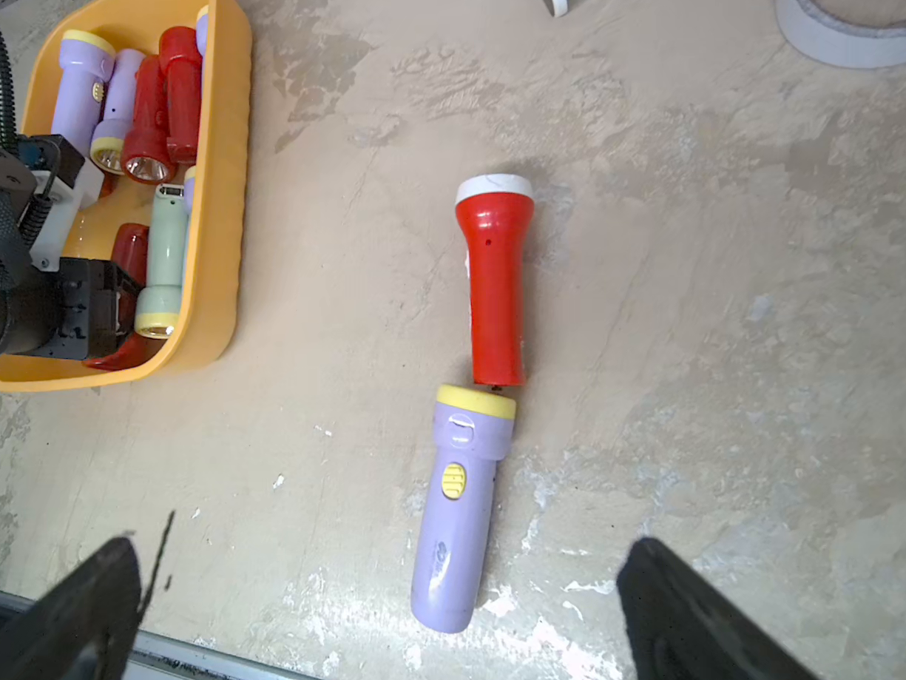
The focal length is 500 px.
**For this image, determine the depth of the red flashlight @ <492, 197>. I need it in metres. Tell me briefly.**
Looking through the camera, the red flashlight @ <492, 197> is about 0.293 metres away.

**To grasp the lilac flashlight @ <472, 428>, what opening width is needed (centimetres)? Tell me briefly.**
The lilac flashlight @ <472, 428> measures 3.5 centimetres across.

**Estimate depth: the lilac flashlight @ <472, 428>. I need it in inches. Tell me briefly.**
In this image, the depth of the lilac flashlight @ <472, 428> is roughly 10.7 inches.

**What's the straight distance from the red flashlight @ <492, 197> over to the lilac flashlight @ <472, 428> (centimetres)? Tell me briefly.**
Measured in 3D, the distance from the red flashlight @ <492, 197> to the lilac flashlight @ <472, 428> is 12.4 centimetres.

